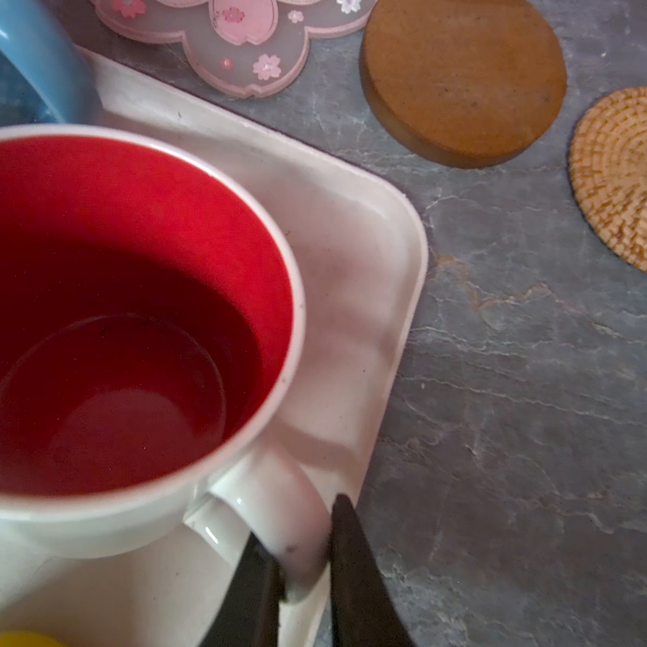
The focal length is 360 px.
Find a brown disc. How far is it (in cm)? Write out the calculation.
Pixel: (463, 70)
Edge pixels: (362, 83), (566, 83)
Span in pixels = 566 − 362 = 204 px
Actual span ≈ 11.0 cm
Depth = focal length × actual span / span in pixels = 360 × 11.0 / 204 = 19.4 cm
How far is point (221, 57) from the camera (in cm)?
18.8
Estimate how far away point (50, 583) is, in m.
0.136
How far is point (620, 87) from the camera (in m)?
0.209
